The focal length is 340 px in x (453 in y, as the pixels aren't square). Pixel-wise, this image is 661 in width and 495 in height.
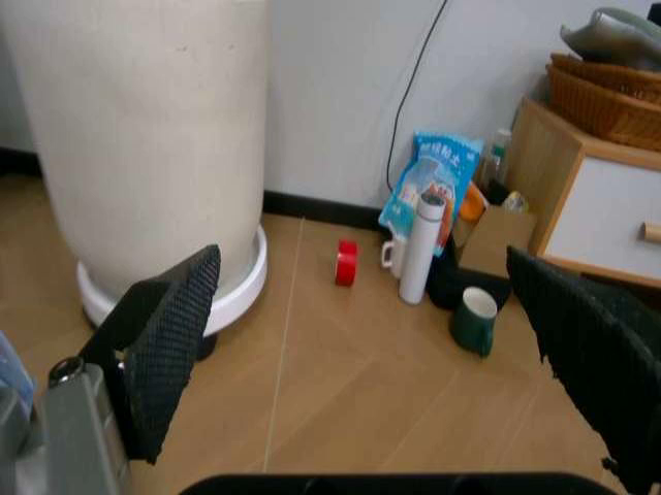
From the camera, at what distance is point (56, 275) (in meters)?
0.790

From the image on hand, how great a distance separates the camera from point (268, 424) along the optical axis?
614mm

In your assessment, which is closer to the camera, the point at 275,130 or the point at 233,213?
the point at 233,213

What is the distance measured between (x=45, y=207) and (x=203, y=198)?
0.768 m

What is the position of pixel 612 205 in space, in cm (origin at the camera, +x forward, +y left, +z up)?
(71.5, -62.0, 7.6)

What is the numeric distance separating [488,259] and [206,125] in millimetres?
673

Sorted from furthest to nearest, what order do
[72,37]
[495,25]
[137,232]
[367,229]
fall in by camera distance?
[367,229] → [495,25] → [137,232] → [72,37]

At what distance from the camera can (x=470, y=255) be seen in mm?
811

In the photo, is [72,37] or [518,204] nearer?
[72,37]

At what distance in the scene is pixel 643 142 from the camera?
693 mm

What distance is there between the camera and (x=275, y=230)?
40.84 inches

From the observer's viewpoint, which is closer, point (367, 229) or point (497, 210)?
point (497, 210)

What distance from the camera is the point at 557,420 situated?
703mm

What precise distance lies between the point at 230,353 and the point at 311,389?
18.3 cm

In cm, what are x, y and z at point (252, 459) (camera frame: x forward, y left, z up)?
(56.8, 13.0, -26.7)

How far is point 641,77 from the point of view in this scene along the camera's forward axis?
0.625 metres

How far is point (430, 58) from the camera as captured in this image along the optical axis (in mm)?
905

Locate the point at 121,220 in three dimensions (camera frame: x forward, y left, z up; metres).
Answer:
(0.505, 0.317, 0.037)

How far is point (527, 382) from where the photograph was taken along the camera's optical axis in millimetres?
760

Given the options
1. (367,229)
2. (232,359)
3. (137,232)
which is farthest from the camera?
(367,229)

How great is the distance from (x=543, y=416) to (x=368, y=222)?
61.3 centimetres

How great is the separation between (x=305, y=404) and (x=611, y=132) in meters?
0.767

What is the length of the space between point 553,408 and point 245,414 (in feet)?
2.150
